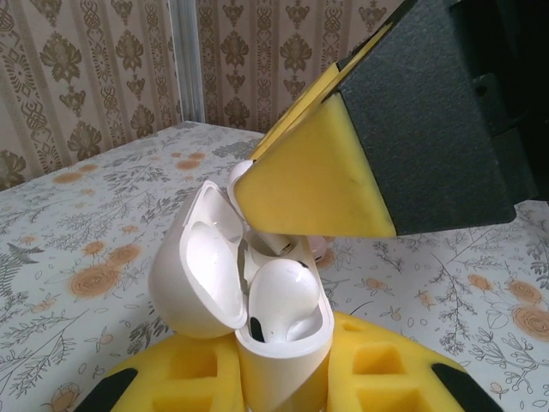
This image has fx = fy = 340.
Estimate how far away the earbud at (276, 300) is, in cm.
7.1
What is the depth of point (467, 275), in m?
0.334
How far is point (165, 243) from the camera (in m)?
0.067
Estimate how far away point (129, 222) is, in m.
0.406
